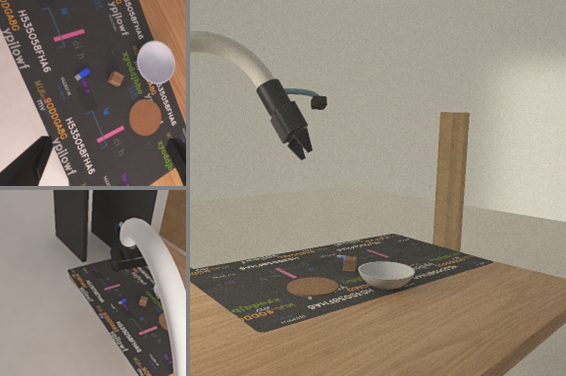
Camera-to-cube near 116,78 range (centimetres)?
Approximately 35.9 cm.

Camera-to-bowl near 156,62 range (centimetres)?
Approximately 41.2 cm.

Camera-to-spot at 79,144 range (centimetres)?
Approximately 36.2 cm.

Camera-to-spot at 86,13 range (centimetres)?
Approximately 37.9 cm.

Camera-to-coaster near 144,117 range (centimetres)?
Approximately 39.8 cm.

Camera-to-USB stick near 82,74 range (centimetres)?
Approximately 36.3 cm.

